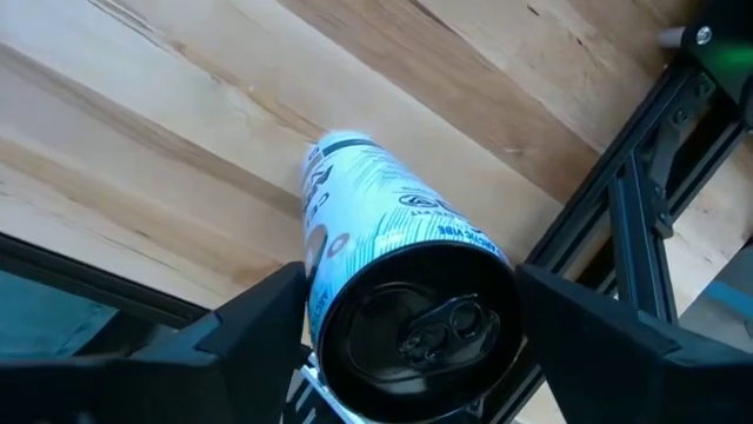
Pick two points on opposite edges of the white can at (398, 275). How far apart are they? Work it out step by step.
True size ≈ 5.1 cm
Endpoints: (310, 280), (511, 270)
Size in the image = √((511 − 310)² + (280 − 270)²) = 201 px
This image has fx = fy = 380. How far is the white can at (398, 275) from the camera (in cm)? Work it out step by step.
Distance = focal length × true size / size in the image = 380 × 5.1 / 201 = 9.6 cm
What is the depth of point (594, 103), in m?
0.255
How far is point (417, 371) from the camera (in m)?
0.099
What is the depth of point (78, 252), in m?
0.218
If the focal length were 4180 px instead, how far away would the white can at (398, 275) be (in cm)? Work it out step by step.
Distance = focal length × true size / size in the image = 4180 × 5.1 / 201 = 106.1 cm
